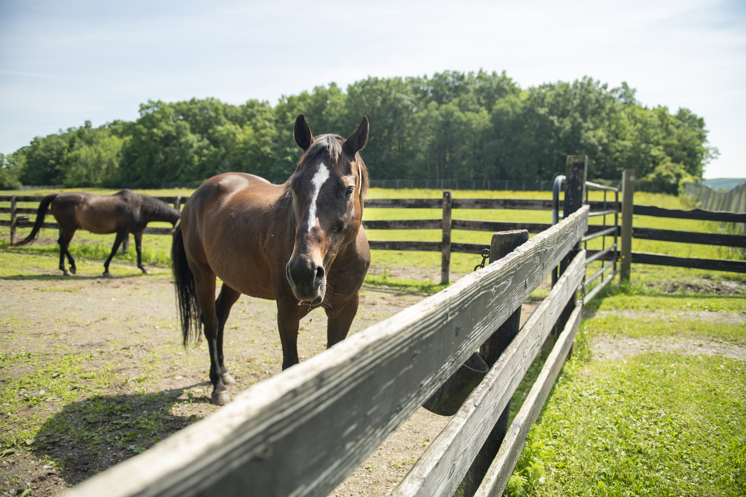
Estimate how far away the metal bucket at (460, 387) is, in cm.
168.4
